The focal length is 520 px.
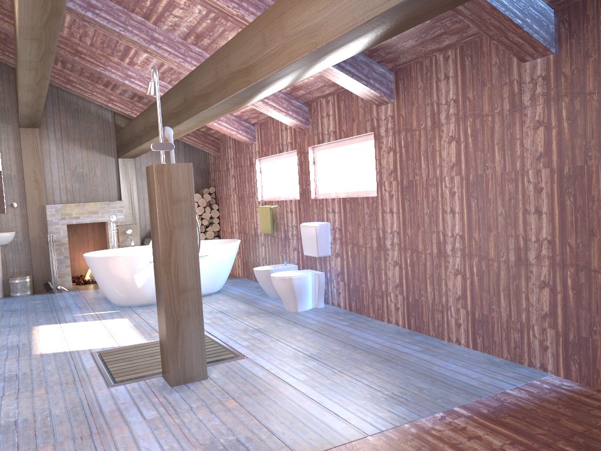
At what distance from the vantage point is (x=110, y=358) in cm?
417

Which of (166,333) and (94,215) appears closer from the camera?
(166,333)

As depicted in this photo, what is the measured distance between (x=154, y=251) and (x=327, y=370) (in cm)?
145

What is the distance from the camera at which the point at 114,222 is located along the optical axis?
27.1ft

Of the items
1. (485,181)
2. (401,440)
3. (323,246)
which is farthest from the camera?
(323,246)

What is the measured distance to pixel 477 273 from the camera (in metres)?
3.75

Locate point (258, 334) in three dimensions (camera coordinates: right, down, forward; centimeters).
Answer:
(-38, 97, 465)

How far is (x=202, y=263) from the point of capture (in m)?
6.43

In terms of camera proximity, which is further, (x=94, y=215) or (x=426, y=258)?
(x=94, y=215)

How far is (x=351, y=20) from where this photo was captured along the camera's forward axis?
8.04 ft

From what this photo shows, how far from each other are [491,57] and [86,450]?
11.1 ft

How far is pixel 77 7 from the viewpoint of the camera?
15.4 feet

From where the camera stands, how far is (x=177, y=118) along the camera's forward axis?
517cm

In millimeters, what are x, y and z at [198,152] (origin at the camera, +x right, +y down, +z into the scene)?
(-1789, -1266, 9092)

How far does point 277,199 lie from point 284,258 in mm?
887

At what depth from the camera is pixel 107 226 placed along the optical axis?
324 inches

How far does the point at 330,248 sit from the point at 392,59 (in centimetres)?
213

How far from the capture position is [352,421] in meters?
2.78

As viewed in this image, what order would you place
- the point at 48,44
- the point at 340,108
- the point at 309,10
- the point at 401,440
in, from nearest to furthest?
the point at 401,440
the point at 309,10
the point at 48,44
the point at 340,108

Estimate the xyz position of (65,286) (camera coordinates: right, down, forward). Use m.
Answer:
(-3.59, 0.94, 7.95)

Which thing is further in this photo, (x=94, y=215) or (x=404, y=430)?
(x=94, y=215)

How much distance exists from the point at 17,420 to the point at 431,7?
3.16 m

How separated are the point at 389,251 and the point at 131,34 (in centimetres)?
314
